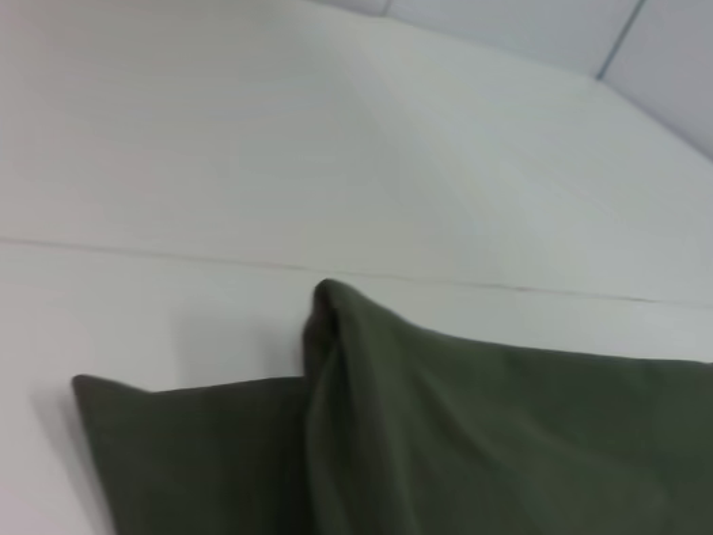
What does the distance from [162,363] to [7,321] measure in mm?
65

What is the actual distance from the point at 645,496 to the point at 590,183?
452 mm

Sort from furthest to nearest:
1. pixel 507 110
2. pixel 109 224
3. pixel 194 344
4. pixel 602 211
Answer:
pixel 507 110
pixel 602 211
pixel 109 224
pixel 194 344

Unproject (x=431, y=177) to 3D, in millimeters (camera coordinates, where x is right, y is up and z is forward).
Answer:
(59, 72, 662)

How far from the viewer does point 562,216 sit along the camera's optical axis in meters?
0.705

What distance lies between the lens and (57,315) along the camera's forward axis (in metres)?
0.350

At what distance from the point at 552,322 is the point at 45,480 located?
34.4 centimetres

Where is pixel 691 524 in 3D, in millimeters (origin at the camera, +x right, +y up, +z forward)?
(159, -123, 402)

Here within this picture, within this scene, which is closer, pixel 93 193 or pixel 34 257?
pixel 34 257

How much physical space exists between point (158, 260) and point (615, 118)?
80.8cm

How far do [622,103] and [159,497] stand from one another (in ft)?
3.346

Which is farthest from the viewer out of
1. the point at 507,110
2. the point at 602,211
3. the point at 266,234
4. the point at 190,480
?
the point at 507,110

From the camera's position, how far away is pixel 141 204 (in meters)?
0.454

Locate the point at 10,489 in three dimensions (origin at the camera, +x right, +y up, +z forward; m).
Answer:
(-0.114, -0.073, 0.269)

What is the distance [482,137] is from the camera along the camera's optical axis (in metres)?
0.798

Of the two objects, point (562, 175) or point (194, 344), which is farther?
point (562, 175)

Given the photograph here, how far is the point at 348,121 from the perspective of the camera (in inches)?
27.33

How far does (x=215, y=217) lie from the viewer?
0.473m

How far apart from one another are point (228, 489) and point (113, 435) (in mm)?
48

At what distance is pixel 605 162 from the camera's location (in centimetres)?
89.0

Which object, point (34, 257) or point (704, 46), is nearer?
point (34, 257)

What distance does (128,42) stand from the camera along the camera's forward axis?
64.8 cm

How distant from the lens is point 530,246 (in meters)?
0.623
